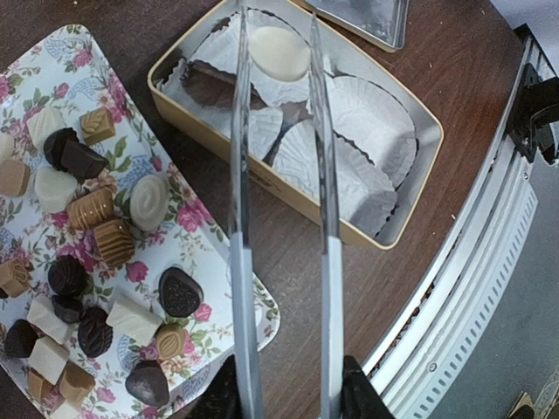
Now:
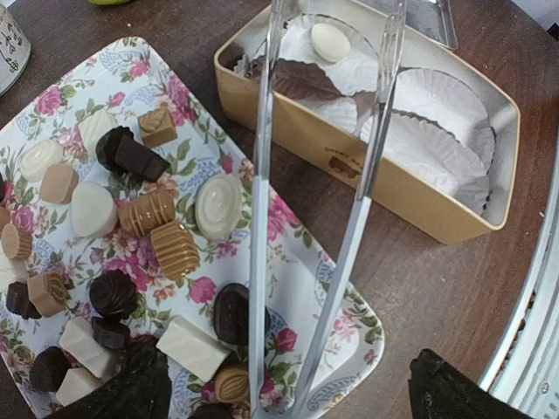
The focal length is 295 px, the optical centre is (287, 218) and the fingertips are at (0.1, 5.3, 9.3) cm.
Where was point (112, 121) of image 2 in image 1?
[57, 117]
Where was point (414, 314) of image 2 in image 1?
[311, 297]
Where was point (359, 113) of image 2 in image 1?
[285, 117]
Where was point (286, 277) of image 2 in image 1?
[204, 263]
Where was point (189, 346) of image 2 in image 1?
[130, 321]
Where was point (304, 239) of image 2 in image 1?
[217, 235]
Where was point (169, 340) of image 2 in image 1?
[115, 317]
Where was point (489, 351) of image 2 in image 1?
[380, 331]
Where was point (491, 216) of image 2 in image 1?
[387, 235]
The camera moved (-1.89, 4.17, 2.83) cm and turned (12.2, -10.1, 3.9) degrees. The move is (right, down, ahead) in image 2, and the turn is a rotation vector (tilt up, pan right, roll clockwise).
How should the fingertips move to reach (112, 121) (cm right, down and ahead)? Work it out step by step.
Same point in image 1: (57, 117)
Lens distortion: noticeable, but triangulation still works here
Without the rotation = (57, 117) rotated by (-12.2, 10.1, -3.9) degrees = (135, 202)
Shift in y = 202 - 121 = 81 px
Pixels from centre = 202 - 218 = -16 px
Depth = (focal length × move down - pixels from centre × move ahead) / shift = (295 × 4.17 - (-16) × 2.83) / 81 = (1230.15 - (-45.28)) / 81 = 1275.43 / 81 = 15.7 cm
Right of the camera ≈ -11.0 cm
Down from the camera ≈ -6.1 cm
Offset = (right, down, depth) - fingertips = (-11.0, -6.1, 15.7) - (0.1, 5.3, 9.3) = (-11.1, -11.4, 6.4) cm
Between the fingers? no
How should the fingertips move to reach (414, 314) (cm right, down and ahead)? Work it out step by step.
Same point in image 1: (311, 297)
Lens distortion: too large to triangulate
Depth by eye ≈ 16.7 cm
Right of the camera ≈ 8.0 cm
Down from the camera ≈ 6.1 cm
Offset = (right, down, depth) - fingertips = (8.0, 6.1, 16.7) - (0.1, 5.3, 9.3) = (7.9, 0.8, 7.4) cm
Between the fingers? no
